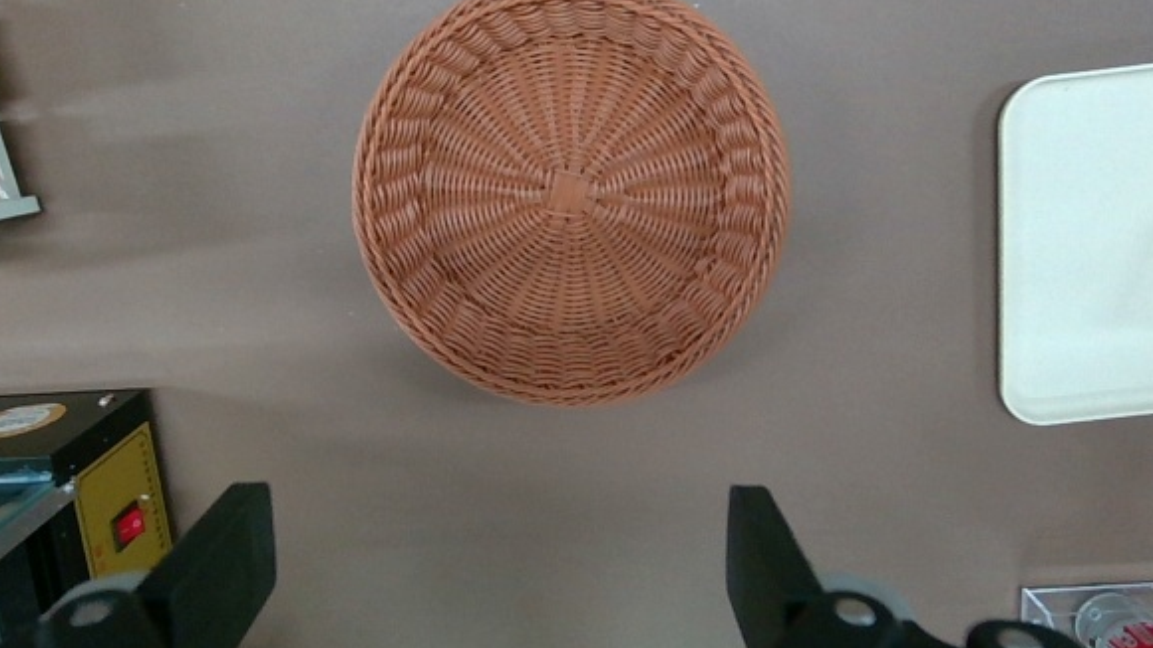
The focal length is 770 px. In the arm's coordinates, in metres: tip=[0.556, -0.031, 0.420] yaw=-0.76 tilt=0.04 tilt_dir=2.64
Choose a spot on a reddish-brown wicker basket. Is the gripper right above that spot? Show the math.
Reddish-brown wicker basket: at (569, 197)
Spot straight below the gripper: (563, 223)
Gap right in the picture ≈ 0.005 m
Gap up in the picture ≈ 0.019 m
Picture right, in the arm's axes = (cos(yaw), sin(yaw)) = (cos(-0.76), sin(-0.76)) = (0.725, -0.689)
Picture up, in the arm's axes = (-sin(yaw), cos(yaw)) = (0.689, 0.725)
Move = gap right × picture right + gap up × picture up = 0.005 × (0.725, -0.689) + 0.019 × (0.689, 0.725) = (0.017, 0.010) m
Target = tip + move = (0.556, -0.031) + (0.017, 0.010) = (0.573, -0.021) m
Length of the move = √(0.017² + 0.010²) = 0.01972 m
Lined up (within 0.02 m)? 0.01972 < 0.02, so yes
